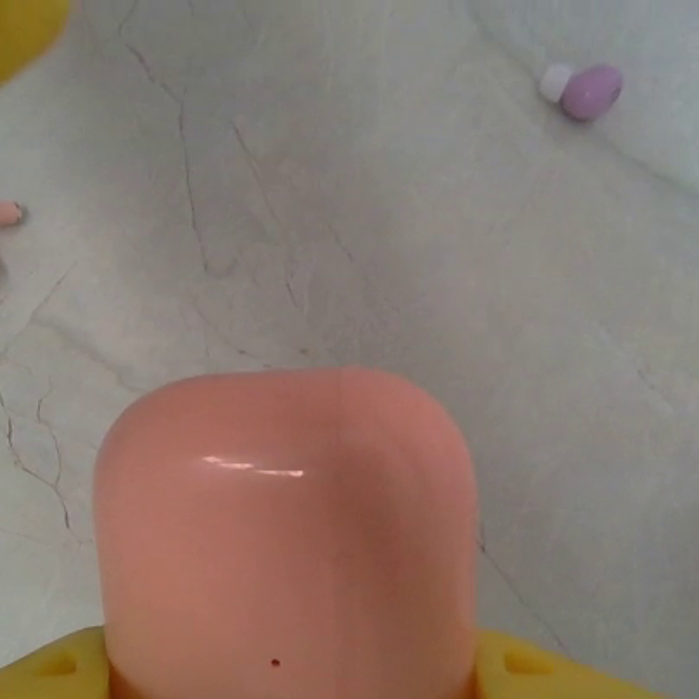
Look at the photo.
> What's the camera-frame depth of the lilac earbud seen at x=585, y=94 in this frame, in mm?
The camera is 229 millimeters from the lilac earbud seen at x=585, y=94.
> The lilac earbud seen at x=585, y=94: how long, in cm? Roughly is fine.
Around 3 centimeters long.
